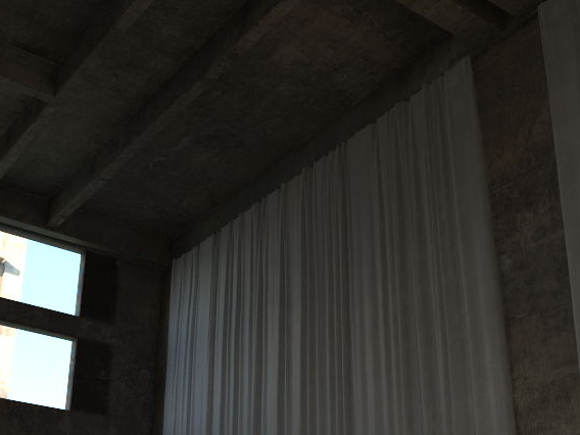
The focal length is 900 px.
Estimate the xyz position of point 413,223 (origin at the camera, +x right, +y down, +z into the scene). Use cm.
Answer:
(160, 8, 1171)

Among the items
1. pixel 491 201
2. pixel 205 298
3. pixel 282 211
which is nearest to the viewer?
pixel 491 201

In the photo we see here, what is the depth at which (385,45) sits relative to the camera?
41.9 feet

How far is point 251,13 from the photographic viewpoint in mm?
11817

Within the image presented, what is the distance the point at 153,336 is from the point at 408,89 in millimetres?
7248

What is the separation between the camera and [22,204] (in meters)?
16.2

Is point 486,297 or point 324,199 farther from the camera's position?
point 324,199

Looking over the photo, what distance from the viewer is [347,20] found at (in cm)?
1235

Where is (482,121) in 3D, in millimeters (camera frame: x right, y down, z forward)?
(2430, -1201, 11522)

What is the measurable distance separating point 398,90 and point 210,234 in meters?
5.07

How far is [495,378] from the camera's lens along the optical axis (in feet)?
32.0

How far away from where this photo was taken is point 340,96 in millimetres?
13801

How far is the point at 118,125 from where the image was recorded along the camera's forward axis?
1449cm

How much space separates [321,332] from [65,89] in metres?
4.91

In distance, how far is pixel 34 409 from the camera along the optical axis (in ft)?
49.6

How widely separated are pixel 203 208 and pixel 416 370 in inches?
276

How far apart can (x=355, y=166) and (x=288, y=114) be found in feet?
5.44

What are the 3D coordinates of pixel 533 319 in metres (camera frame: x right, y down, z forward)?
(2.69, 1.12, 9.82)

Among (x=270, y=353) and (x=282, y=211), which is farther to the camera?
(x=282, y=211)

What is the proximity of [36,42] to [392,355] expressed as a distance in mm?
6508

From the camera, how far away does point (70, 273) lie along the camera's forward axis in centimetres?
4346

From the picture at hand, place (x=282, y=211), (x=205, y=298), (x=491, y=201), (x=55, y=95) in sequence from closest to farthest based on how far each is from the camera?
(x=491, y=201)
(x=55, y=95)
(x=282, y=211)
(x=205, y=298)

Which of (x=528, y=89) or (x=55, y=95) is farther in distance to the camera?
(x=55, y=95)
